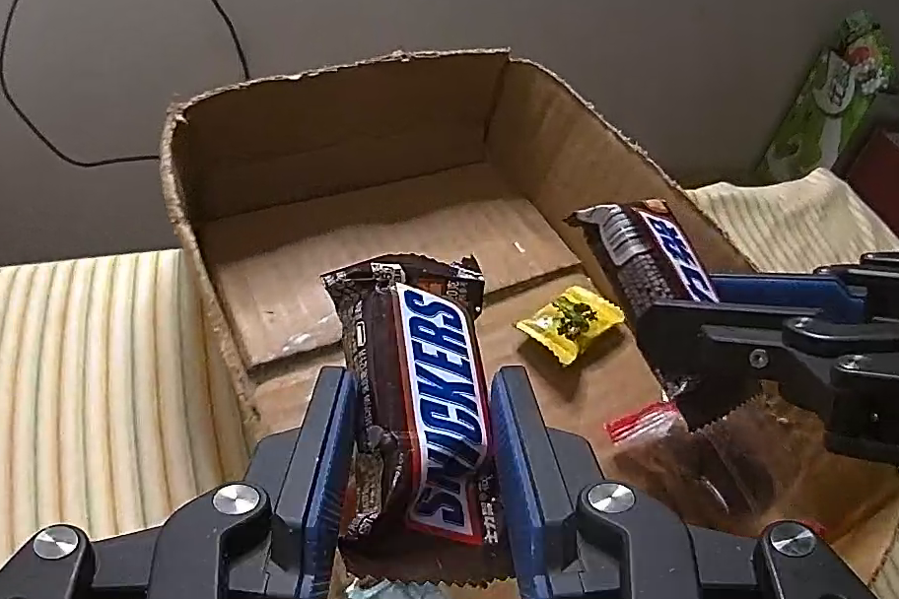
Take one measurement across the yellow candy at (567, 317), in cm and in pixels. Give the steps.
Physical size ≈ 2.6 cm
Edge pixels: (553, 299), (592, 349)
Size in pixels = √((592 − 553)² + (349 − 299)²) = 63 px
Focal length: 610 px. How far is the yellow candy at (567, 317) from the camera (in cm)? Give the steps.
Depth = focal length × physical size ÷ size in pixels = 610 × 2.6 ÷ 63 = 25.2 cm
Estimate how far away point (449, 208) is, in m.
0.28
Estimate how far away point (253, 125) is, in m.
0.23
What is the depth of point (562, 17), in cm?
57.4
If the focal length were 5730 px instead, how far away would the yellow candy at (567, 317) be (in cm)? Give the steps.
Depth = focal length × physical size ÷ size in pixels = 5730 × 2.6 ÷ 63 = 236.5 cm
